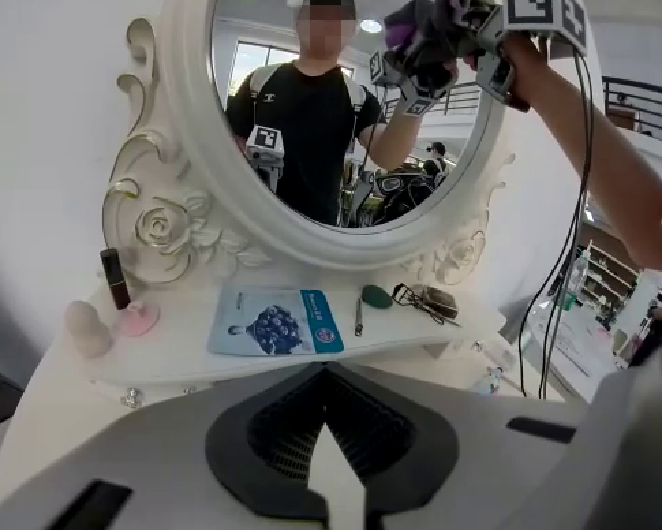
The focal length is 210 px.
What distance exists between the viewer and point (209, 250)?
231mm

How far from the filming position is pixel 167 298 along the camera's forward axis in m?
0.219

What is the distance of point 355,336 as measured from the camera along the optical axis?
0.832 feet

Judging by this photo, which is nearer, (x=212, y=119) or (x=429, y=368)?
(x=212, y=119)

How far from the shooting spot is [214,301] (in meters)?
0.242

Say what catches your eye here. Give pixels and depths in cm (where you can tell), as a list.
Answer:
- lipstick (116, 277)
- face-mask sachet (277, 324): 23.6 cm

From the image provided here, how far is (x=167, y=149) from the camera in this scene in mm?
159

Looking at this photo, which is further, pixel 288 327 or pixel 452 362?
pixel 452 362

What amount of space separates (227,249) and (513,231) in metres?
0.634

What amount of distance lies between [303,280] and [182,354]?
18.4 cm

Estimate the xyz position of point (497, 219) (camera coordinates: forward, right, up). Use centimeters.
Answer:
(38.0, 36.7, 10.0)

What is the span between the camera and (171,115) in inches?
5.64

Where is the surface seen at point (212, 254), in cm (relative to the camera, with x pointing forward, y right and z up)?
(23.5, -14.8, 1.3)

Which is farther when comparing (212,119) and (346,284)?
(346,284)

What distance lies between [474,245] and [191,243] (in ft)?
1.623

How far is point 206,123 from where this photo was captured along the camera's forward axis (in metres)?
0.159

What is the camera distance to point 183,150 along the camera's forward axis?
0.547 ft

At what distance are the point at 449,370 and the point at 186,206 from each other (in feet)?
1.617
